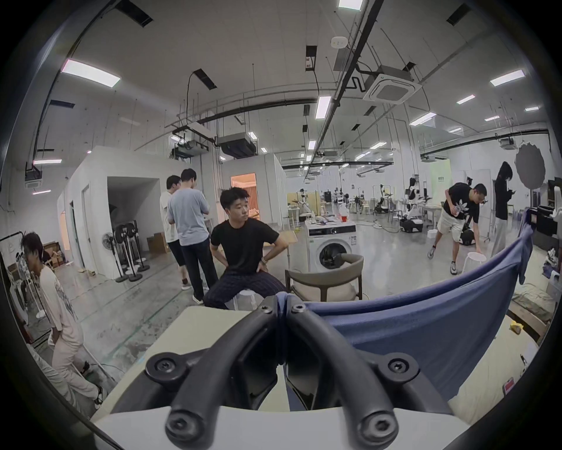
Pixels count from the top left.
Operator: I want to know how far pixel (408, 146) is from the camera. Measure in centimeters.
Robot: 505
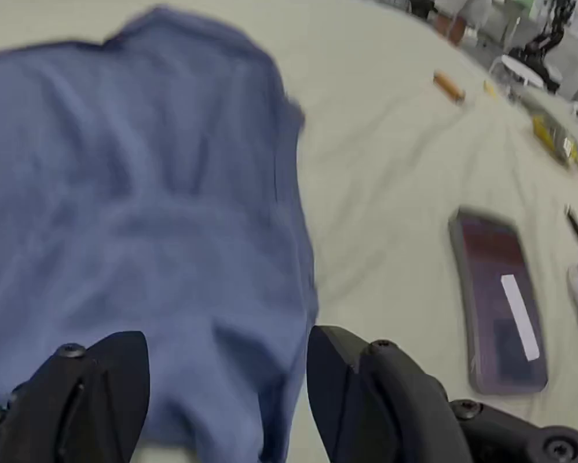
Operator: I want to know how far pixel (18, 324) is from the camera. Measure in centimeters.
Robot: 16
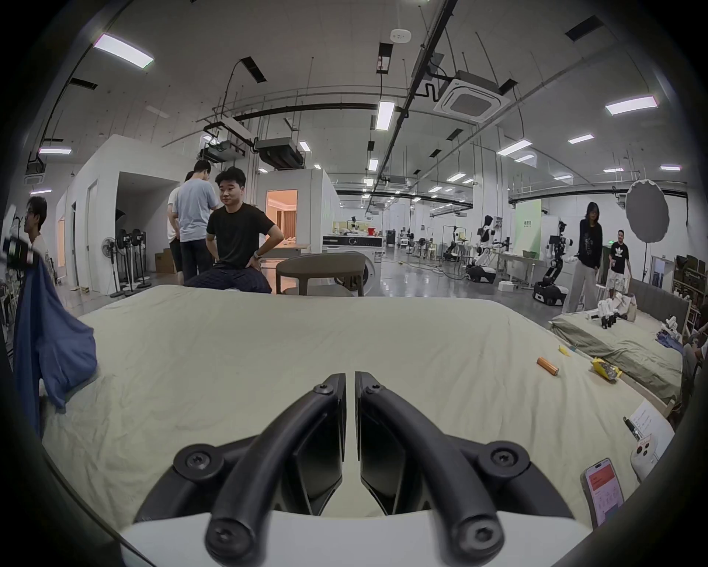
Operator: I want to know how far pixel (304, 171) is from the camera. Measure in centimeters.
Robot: 621
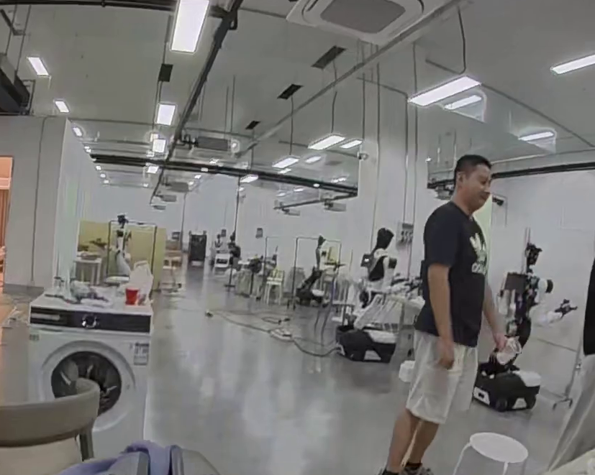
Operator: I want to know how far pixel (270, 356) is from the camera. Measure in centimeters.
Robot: 449
